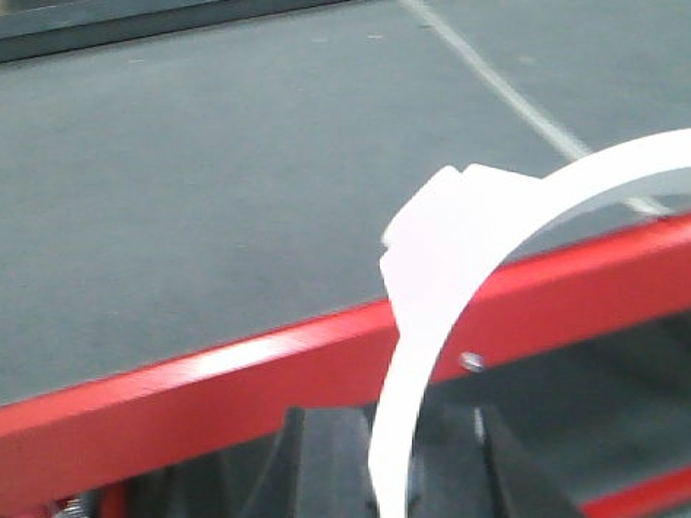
The spot at 152,311 closer than 2000 millimetres to the lens? Reply YES or NO.
YES

Distance of the spot at 148,146 from the lens? A rough figure will do. Don't use digits.
nine hundred ninety-six millimetres

From the camera's point of view, is the spot at 145,342 or the spot at 457,161 farther away?
the spot at 457,161

How far does the spot at 148,146 sit from the spot at 177,420? A rough figure will do. Don't use digits.
four hundred eighty-one millimetres

